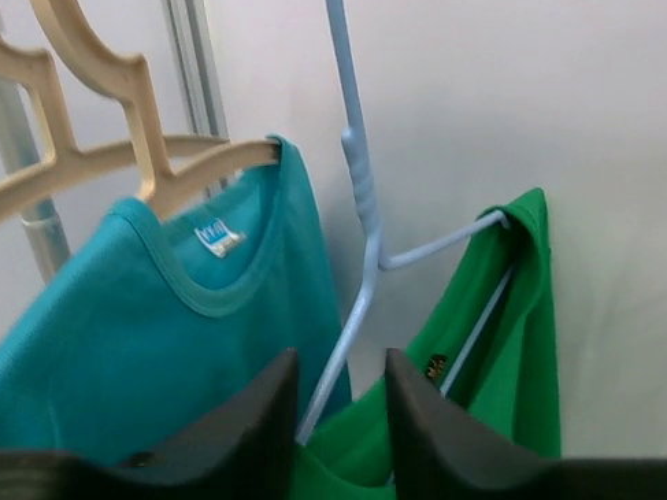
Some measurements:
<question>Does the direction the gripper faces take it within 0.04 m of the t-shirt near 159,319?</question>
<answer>no</answer>
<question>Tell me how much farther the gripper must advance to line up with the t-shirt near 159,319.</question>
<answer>About 0.050 m.</answer>
